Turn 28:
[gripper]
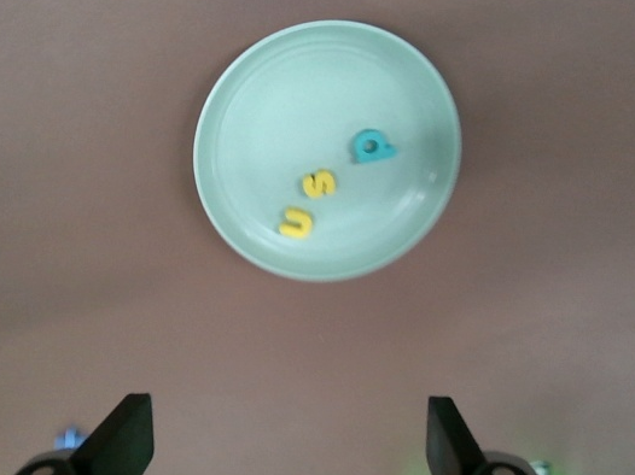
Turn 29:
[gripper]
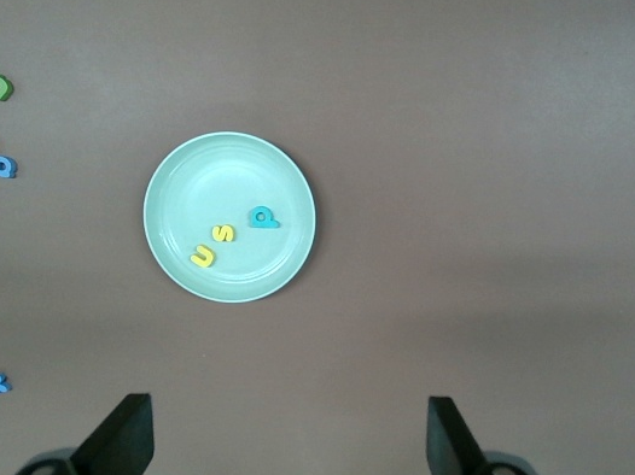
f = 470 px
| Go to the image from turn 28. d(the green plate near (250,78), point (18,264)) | 24.2 centimetres |
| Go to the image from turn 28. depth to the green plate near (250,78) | 32.2 centimetres |
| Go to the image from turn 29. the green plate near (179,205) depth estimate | 55.6 centimetres |
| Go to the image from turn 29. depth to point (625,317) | 57.7 centimetres |
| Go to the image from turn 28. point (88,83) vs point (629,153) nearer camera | Point (88,83) |
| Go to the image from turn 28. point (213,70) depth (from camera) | 33.1 centimetres |
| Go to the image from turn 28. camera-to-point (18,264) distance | 37.9 centimetres |
